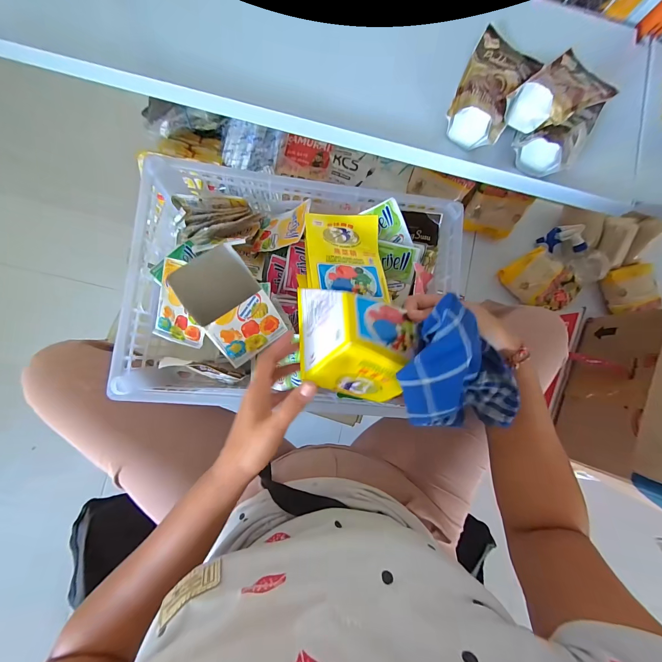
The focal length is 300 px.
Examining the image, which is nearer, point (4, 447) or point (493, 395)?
point (493, 395)

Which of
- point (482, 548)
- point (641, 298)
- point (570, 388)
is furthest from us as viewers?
point (641, 298)

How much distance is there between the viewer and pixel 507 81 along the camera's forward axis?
40.0 cm

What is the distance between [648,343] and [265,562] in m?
0.659

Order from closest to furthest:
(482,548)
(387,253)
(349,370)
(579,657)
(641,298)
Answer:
(579,657) → (349,370) → (387,253) → (482,548) → (641,298)

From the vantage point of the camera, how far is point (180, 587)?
0.689 ft

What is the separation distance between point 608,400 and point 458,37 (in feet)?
2.312

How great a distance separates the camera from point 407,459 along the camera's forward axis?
45.0 centimetres

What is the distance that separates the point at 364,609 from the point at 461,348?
0.641 feet

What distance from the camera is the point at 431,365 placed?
26.2cm

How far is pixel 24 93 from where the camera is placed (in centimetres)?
103.1

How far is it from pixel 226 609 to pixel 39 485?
199.1 centimetres

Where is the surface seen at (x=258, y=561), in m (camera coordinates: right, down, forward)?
(-0.052, 0.167, 0.220)

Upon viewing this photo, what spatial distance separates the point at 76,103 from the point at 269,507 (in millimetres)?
1651

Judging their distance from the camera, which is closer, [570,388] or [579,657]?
[579,657]

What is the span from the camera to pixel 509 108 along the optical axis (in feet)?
1.282

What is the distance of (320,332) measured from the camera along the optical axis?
315 millimetres

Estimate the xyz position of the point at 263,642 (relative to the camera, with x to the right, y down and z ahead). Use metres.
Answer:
(-0.040, 0.184, 0.179)

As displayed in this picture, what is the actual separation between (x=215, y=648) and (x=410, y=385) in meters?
0.220

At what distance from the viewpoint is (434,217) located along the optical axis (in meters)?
0.440

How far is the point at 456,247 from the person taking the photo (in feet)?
1.453

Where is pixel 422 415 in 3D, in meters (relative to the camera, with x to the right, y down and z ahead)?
(0.088, 0.080, 0.289)

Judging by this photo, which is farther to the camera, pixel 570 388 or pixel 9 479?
pixel 9 479
